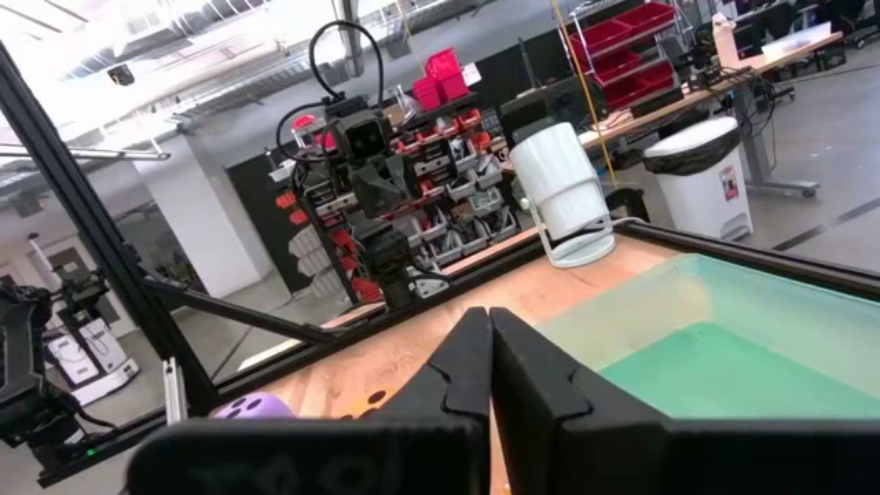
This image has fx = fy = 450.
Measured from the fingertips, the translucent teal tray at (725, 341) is 35.6 cm away.
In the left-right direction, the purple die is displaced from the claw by 20.7 cm left.
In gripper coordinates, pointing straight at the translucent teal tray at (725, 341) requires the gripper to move down.
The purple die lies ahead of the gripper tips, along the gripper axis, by 28.3 cm.
